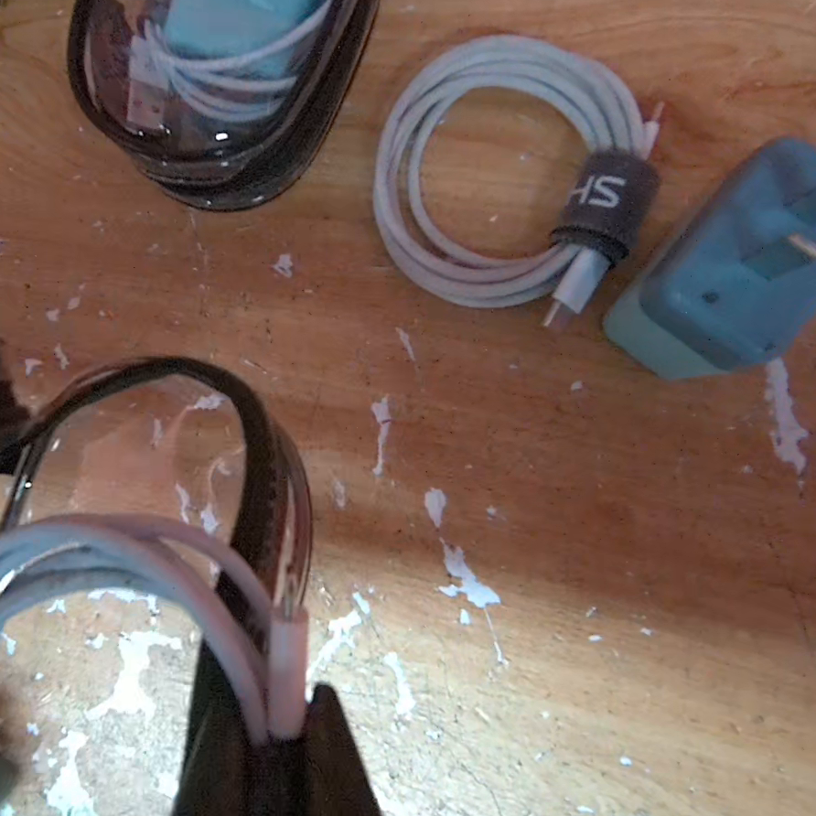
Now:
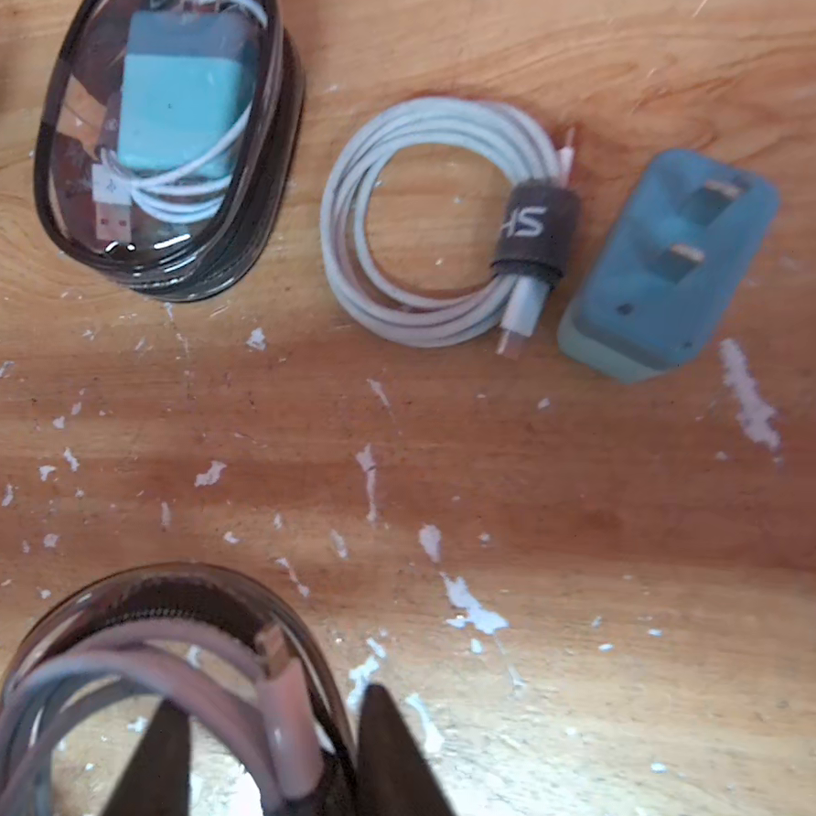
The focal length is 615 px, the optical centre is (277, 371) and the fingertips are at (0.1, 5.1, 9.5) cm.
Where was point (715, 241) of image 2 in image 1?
out of view
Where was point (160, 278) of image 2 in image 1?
[191, 176]
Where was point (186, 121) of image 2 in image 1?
[249, 6]
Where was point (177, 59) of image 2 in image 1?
out of view
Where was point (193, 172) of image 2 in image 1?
[248, 65]
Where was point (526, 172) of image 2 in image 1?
[608, 139]
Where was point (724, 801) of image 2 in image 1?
[684, 802]
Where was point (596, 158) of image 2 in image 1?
[677, 141]
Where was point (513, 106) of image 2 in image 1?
[605, 66]
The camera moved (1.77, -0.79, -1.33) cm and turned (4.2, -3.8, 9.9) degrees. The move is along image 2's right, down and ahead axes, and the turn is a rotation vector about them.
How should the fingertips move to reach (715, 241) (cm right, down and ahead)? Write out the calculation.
In image 1: out of view, so can't triangulate
Estimated depth: about 13.0 cm
Right of the camera: about 9.3 cm
Down from the camera: about -2.6 cm
Offset = (right, down, depth) - fingertips = (9.3, -2.6, 13.0) - (0.1, 5.1, 9.5) = (9.2, -7.7, 3.5) cm
Between the fingers? no
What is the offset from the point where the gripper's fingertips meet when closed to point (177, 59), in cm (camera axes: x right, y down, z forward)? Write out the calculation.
In image 1: out of view, so can't triangulate
Estimated depth: about 19.4 cm
Right of the camera: about -3.2 cm
Down from the camera: about -9.2 cm
Offset = (right, down, depth) - fingertips = (-3.2, -9.2, 19.4) - (0.1, 5.1, 9.5) = (-3.3, -14.3, 9.9) cm
Between the fingers? no
